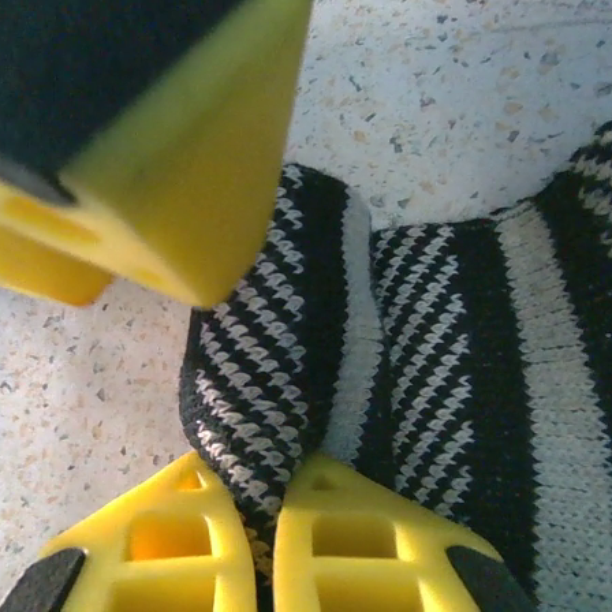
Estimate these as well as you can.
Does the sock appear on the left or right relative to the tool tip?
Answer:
Right
